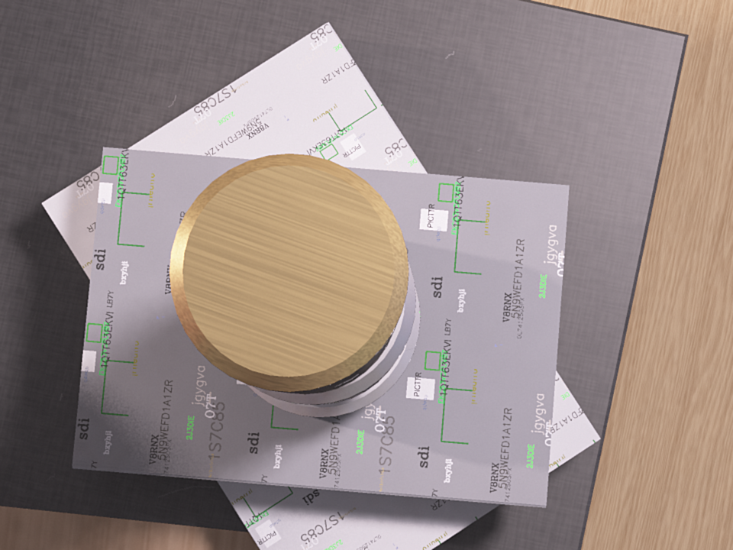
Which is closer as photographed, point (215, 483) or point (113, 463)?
point (113, 463)

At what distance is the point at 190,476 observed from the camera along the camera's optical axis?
2.237 ft

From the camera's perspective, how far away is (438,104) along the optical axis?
754mm

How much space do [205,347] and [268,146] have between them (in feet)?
1.019

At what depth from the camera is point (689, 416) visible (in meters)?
1.427

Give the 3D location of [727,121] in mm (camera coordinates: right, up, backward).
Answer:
(340, 145, -1450)

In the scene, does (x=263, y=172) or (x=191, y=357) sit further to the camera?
(x=191, y=357)

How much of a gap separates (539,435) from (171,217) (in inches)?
7.52

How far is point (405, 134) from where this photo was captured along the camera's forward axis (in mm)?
753

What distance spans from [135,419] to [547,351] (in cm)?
18.6

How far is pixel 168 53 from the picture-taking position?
29.77 inches

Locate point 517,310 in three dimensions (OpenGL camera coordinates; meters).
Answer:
(0.067, -0.016, -0.687)

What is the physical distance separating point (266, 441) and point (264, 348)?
0.270 m

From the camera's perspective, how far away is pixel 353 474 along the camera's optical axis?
68.1cm

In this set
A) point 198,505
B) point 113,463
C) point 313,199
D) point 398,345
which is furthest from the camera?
point 198,505

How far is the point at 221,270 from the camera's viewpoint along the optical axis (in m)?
0.420

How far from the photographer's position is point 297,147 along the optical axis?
72.1cm
